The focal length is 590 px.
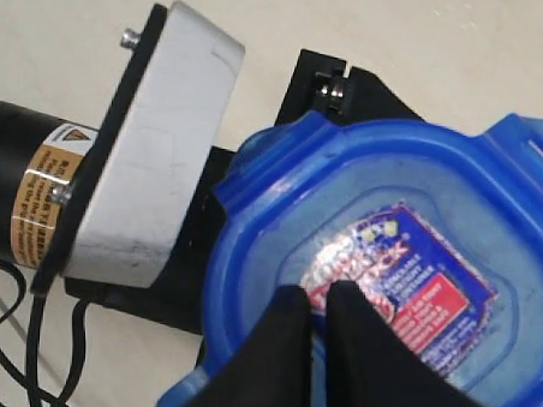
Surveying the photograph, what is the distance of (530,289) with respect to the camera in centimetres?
13.3

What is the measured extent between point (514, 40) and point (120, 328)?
0.892ft

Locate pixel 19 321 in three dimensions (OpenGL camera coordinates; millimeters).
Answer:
(-136, -64, -331)

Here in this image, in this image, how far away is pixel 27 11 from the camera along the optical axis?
1.244ft

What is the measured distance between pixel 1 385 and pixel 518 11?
1.158 ft

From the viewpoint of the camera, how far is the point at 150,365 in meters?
0.316

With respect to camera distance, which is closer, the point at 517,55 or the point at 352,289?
the point at 352,289

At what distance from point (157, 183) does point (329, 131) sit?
0.044 metres

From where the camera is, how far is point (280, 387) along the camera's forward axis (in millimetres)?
77

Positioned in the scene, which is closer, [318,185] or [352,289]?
[352,289]

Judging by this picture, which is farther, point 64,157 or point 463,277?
point 64,157

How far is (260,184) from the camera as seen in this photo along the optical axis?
0.482 ft

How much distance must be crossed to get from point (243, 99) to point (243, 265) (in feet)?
0.714

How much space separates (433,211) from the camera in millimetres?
139

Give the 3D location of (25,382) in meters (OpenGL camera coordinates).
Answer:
(-0.127, -0.092, -0.316)

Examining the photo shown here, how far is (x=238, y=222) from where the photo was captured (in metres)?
0.144

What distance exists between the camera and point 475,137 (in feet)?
0.465

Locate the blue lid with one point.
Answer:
[511,238]
